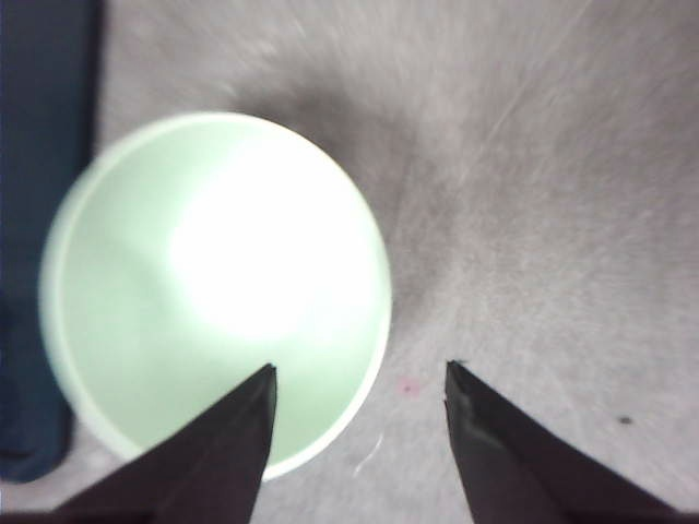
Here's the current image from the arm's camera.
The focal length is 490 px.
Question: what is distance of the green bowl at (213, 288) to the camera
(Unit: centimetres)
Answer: Estimated at 22.9 cm.

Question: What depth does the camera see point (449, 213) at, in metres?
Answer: 0.208 m, roughly.

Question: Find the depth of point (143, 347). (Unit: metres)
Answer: The camera is 0.211 m from point (143, 347).

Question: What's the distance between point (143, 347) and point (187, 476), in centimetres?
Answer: Roughly 15.1 cm.

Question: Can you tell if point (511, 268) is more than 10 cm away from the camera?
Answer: Yep.

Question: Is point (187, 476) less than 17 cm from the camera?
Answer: Yep.

